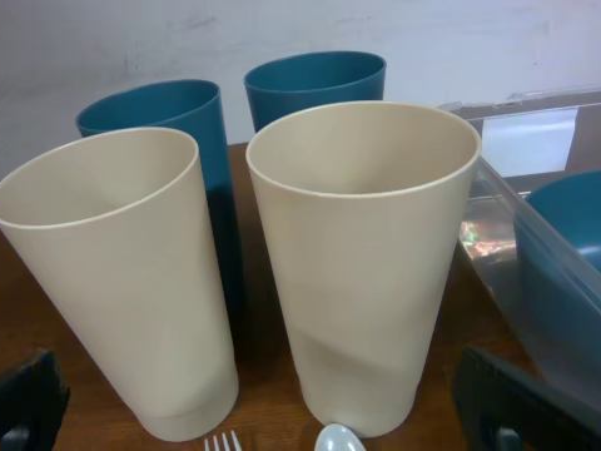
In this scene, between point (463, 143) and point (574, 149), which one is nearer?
point (463, 143)

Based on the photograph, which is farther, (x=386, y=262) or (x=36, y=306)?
(x=36, y=306)

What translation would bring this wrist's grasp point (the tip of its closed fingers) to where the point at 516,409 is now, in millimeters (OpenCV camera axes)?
(48, -1, -18)

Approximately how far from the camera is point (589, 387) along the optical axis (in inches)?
8.41

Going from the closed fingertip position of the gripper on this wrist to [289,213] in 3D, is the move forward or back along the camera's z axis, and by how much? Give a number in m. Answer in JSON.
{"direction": "forward", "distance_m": 0.050}

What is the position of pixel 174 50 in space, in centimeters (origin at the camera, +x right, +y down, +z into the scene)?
(-15.6, -21.7, 49.1)

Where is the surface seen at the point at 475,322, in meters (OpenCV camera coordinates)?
(0.121, 0.068, 0.294)

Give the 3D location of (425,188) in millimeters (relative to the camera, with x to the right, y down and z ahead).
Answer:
(39, -12, 132)

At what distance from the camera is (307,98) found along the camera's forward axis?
22.5 centimetres

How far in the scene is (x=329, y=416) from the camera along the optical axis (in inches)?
9.01

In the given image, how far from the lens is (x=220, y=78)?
1.691ft

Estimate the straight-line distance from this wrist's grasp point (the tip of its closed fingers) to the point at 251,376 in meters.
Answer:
0.190

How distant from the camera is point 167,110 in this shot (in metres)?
0.274

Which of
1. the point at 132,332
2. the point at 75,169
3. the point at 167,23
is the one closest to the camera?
the point at 132,332

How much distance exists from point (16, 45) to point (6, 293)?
31.6 centimetres

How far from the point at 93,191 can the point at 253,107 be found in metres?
0.106

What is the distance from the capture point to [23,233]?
13.5 centimetres

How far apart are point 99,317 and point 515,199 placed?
229 mm

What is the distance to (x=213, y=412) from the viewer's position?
23.3 centimetres

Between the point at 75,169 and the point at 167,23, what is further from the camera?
the point at 167,23

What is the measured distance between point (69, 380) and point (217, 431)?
0.122 metres

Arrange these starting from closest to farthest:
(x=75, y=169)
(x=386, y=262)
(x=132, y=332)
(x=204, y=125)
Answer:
(x=386, y=262) < (x=132, y=332) < (x=75, y=169) < (x=204, y=125)

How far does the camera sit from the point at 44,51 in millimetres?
476

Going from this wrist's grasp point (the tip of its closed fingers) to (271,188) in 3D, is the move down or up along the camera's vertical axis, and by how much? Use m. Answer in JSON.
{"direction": "up", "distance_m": 0.047}

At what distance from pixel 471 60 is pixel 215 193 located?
1.411ft

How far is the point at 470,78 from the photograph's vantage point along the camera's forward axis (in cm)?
54.2
